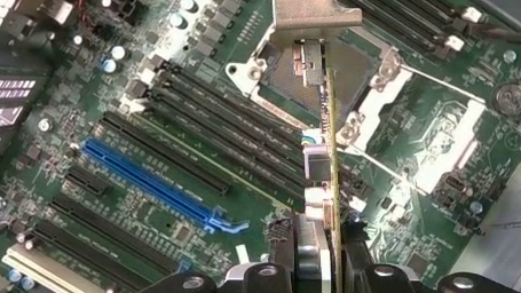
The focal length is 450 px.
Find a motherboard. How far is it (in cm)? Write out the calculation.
Pixel: (152, 165)
Endpoints: (51, 33), (454, 262)
Apparent span = sqrt((454 - 51)**2 + (262 - 33)**2) = 464 px
Real span ~ 29.5 cm
Depth = focal length * real span / apparent span = 450 * 29.5 / 464 = 28.6 cm
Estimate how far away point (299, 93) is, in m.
0.28
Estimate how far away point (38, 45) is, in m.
0.27
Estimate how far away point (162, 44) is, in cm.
28.3
